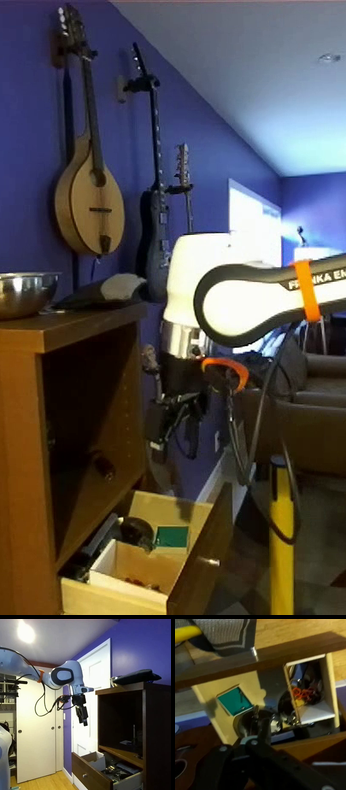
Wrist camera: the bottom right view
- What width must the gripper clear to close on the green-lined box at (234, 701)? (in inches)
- 3 inches.
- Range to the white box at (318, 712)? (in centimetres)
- 40 centimetres.
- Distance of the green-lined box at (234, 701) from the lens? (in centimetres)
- 46 centimetres.
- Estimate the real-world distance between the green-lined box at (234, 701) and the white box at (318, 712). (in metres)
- 0.22 metres.
